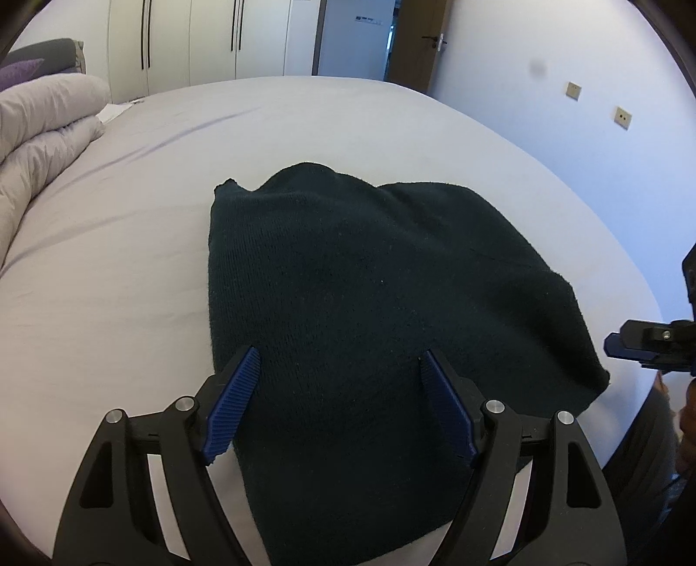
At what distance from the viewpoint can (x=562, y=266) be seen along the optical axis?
234 mm

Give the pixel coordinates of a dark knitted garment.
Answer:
(370, 304)

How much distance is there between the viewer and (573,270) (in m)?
0.23

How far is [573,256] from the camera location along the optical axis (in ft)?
0.80

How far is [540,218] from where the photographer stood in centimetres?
29.1

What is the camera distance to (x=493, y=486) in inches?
1.73

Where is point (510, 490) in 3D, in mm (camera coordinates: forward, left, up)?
(42, -40, -49)

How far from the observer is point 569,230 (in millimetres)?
277

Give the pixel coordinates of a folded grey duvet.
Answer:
(39, 135)

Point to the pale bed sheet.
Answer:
(130,261)

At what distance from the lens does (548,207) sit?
312 millimetres

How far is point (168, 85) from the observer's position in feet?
4.09

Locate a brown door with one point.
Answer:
(417, 39)
